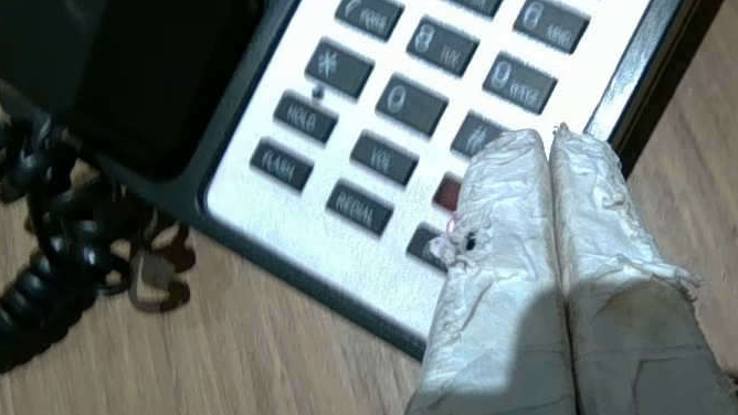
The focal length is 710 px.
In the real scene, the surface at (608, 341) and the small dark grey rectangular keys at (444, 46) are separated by 0.10 meters, point to point.
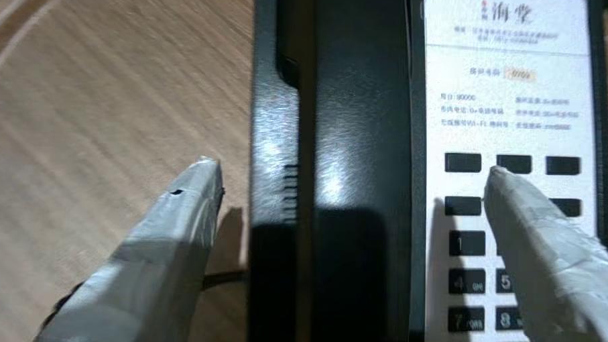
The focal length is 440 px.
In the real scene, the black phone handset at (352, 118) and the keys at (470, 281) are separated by 0.09 meters, point to point.
